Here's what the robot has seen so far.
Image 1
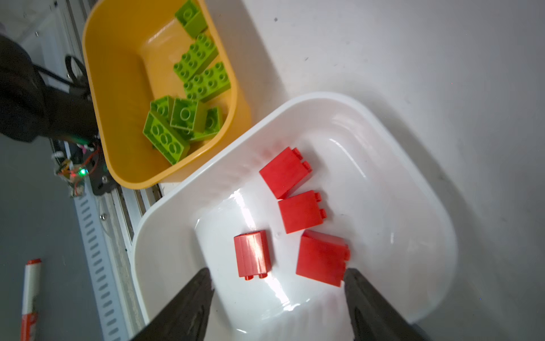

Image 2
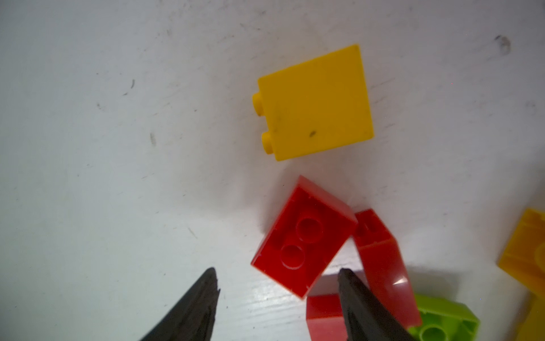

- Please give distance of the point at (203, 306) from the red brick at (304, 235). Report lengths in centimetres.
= 5.1
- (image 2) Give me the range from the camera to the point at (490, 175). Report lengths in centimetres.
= 9.3
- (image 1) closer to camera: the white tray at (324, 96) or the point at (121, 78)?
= white tray at (324, 96)
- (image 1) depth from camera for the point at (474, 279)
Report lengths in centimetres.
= 16.2
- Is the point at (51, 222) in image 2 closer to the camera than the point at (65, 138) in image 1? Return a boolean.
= true
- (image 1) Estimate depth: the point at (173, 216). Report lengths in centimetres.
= 20.4
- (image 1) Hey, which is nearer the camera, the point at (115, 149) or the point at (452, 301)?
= point at (452, 301)
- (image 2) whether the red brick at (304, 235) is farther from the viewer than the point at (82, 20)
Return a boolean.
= false
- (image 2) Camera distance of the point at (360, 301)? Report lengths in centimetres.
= 7.1
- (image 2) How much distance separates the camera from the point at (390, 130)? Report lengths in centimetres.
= 9.7
